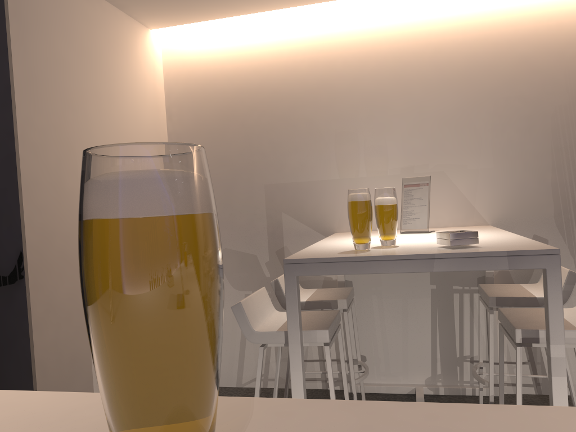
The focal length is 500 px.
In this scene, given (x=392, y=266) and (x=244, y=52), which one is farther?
(x=244, y=52)

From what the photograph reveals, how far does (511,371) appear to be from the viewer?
126 inches

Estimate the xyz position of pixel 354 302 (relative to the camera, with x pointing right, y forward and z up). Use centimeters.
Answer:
(43, 321, -56)

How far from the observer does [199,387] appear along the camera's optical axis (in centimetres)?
36

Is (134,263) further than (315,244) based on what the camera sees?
No

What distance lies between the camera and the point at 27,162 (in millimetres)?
2308

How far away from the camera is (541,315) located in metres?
2.19

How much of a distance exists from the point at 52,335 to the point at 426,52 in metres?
2.75

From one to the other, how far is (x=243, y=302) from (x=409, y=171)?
159 centimetres

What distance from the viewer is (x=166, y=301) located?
335 mm

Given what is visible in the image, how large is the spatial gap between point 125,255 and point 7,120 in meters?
2.28

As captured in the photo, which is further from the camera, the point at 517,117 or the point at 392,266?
the point at 517,117

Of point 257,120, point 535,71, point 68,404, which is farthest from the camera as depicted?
point 257,120

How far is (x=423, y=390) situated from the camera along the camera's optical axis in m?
3.28

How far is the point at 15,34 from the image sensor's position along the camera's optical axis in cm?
228

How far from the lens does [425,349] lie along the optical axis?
332 cm

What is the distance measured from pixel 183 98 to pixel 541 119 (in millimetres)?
2423

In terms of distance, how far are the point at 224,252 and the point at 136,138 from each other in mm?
1005

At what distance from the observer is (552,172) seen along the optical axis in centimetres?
310

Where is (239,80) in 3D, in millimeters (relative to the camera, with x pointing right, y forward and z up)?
(-342, 3547, 962)

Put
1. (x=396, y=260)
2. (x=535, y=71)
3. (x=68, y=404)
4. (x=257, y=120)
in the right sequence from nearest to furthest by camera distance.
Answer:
(x=68, y=404) → (x=396, y=260) → (x=535, y=71) → (x=257, y=120)

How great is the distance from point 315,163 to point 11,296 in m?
2.00

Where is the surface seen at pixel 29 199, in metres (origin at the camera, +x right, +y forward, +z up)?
(-1.19, 2.31, 0.08)
